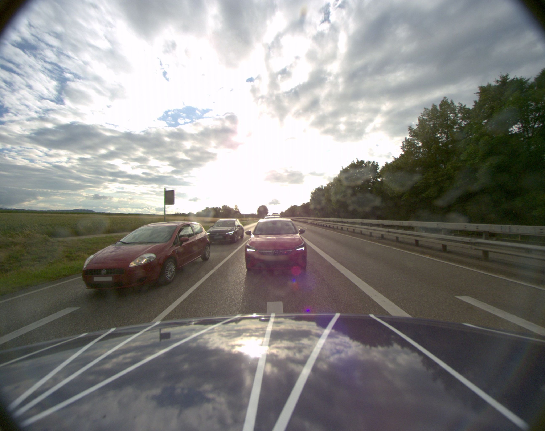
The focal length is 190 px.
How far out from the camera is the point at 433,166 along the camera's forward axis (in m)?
21.0

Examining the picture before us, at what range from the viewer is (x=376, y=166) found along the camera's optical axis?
128ft

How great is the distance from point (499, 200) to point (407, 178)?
770 centimetres

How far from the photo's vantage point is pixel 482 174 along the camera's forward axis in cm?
1366

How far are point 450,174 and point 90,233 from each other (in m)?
31.7

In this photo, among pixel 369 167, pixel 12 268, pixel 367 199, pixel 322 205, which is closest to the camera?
pixel 12 268

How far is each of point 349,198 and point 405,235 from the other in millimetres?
32789

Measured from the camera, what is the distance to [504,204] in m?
15.0

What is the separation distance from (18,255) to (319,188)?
232 ft

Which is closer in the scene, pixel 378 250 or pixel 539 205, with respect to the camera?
pixel 378 250

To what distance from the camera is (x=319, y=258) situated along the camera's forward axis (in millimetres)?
7266

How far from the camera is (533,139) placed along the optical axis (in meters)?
11.7

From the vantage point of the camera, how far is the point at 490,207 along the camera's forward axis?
15843 mm

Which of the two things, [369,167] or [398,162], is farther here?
[369,167]

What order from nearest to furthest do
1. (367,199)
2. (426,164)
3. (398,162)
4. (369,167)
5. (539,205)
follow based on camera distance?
(539,205), (426,164), (398,162), (367,199), (369,167)

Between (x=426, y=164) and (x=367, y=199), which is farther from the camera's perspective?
(x=367, y=199)

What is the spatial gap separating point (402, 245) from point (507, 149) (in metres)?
11.5

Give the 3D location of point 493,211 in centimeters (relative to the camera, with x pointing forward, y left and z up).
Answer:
(1573, -1806, 51)

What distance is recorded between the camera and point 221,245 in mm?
11477

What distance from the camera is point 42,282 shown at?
211 inches

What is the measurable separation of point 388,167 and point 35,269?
29.3 m

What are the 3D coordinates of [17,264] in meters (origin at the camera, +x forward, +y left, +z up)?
(7.22, 9.68, -1.78)

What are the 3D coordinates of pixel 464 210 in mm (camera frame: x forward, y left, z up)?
(17578, -17520, 605)
